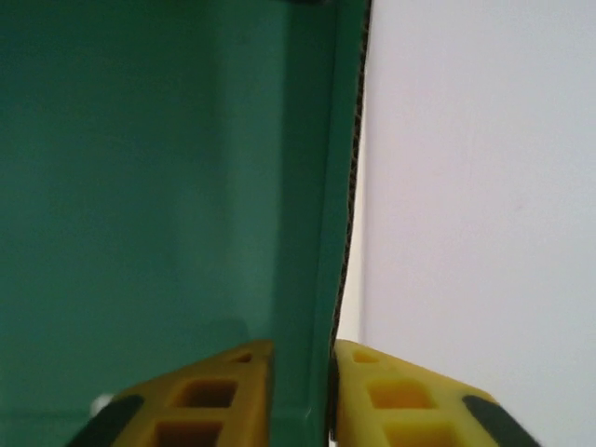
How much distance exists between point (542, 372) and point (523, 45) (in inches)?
14.29

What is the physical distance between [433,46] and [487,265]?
25.4 centimetres

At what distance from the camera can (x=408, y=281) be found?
18.81 inches

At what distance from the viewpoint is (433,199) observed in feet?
1.420

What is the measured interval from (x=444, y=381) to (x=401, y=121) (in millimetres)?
399

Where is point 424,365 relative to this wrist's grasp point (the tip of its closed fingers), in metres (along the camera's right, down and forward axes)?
(0.171, 0.162, 0.408)

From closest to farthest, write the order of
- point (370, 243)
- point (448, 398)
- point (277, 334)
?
point (448, 398) < point (277, 334) < point (370, 243)

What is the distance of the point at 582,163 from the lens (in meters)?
0.349

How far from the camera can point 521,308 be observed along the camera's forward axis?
16.32 inches

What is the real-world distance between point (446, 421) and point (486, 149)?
39.2 cm

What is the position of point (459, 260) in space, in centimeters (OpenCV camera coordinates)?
(19.2, 4.5, 43.5)

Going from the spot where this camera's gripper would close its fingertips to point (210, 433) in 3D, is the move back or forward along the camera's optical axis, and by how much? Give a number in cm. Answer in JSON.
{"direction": "back", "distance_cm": 3.4}

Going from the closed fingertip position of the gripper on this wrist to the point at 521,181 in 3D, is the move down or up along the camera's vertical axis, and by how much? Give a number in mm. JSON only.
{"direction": "up", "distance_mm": 80}

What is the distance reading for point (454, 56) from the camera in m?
0.383

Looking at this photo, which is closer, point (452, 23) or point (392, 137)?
point (452, 23)

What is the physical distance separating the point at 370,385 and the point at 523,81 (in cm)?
39.3

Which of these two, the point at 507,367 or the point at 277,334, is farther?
the point at 507,367

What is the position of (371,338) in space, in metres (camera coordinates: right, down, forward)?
(0.104, 0.170, 0.533)

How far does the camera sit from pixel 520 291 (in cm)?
41.0

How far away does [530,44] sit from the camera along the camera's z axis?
0.346 meters

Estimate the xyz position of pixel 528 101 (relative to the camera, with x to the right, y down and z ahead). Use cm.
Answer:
(22.8, -12.2, 35.9)

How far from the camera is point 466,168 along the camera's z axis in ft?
1.328

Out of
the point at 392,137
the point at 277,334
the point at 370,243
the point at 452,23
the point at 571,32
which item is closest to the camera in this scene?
the point at 277,334

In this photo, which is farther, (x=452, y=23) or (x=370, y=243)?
(x=370, y=243)

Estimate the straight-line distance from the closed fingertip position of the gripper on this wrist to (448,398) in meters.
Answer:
0.039

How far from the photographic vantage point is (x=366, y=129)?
45.3cm

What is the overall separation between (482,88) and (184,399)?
413 millimetres
